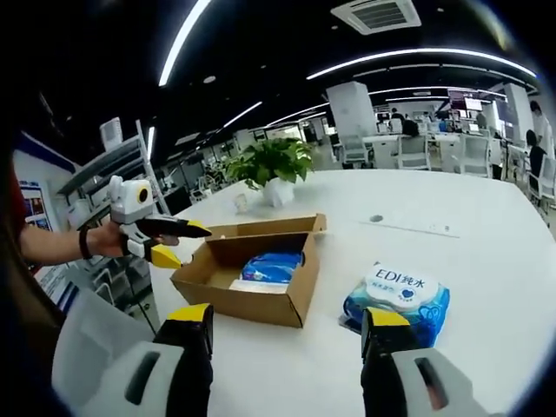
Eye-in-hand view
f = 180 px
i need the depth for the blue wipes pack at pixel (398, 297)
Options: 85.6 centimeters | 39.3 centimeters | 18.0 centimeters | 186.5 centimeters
18.0 centimeters
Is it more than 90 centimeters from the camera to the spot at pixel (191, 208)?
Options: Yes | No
Yes
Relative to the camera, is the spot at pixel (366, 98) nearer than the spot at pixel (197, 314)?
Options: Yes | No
No
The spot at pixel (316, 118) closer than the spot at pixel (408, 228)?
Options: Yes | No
No
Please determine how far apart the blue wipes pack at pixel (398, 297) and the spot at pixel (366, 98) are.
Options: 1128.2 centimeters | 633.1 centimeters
633.1 centimeters
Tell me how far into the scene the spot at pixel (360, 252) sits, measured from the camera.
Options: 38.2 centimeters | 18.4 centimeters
38.2 centimeters
